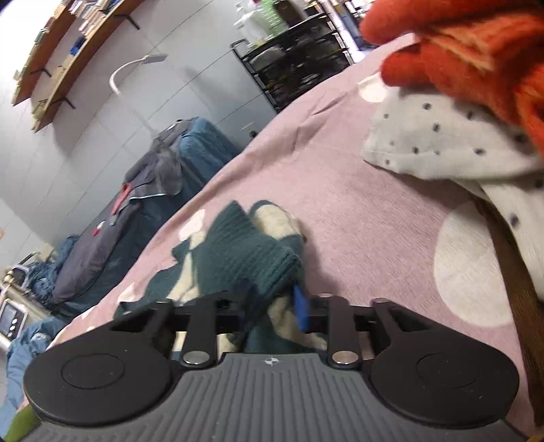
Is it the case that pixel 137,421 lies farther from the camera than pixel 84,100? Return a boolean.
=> False
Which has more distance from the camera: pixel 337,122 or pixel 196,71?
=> Pixel 196,71.
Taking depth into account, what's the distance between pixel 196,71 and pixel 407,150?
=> 1.280 m.
